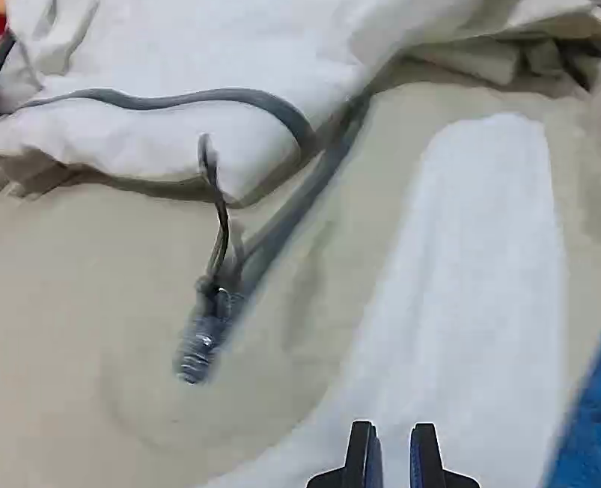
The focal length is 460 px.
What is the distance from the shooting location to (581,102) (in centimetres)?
20.6

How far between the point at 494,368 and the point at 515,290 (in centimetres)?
3.1

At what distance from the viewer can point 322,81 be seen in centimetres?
20.5

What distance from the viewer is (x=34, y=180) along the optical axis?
0.238 metres

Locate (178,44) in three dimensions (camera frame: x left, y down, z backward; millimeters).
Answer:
(79, -123, -260)

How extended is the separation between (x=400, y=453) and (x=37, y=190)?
0.232 meters

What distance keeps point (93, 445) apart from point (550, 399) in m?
0.150

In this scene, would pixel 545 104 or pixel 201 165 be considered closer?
pixel 201 165

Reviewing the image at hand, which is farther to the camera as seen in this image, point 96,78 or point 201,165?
point 96,78

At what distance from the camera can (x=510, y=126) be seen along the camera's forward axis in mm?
200

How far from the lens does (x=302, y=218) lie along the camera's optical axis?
0.175m

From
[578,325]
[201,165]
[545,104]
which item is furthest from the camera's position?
[545,104]

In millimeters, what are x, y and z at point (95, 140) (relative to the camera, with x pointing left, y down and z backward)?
(98, -51, -200)

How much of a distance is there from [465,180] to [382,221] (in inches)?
1.66

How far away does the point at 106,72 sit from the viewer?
0.251m

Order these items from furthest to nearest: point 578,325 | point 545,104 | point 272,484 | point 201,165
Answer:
point 545,104 > point 201,165 > point 578,325 > point 272,484

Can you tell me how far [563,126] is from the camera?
0.198m

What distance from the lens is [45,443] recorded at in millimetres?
136

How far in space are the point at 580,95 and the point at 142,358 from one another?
244 millimetres

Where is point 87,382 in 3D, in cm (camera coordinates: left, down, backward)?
(7.9, 4.5, -14.8)

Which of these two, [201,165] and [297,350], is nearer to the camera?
[297,350]

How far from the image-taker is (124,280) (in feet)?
0.566

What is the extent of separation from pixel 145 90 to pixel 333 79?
0.095m
